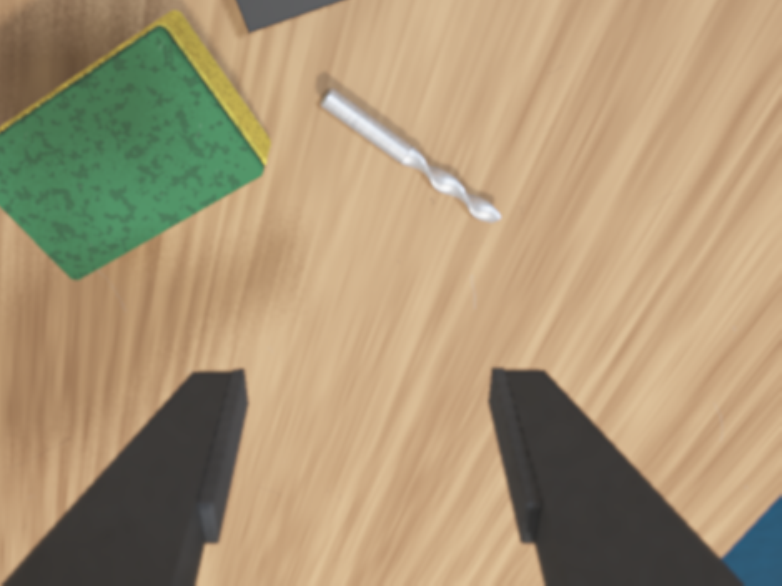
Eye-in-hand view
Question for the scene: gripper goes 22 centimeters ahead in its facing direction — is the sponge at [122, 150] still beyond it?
no
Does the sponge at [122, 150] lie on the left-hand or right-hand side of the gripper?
left
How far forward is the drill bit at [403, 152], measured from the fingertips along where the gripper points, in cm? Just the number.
15
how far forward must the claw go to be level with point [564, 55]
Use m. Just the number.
0.16
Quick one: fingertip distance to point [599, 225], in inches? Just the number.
8
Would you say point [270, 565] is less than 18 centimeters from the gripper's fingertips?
no
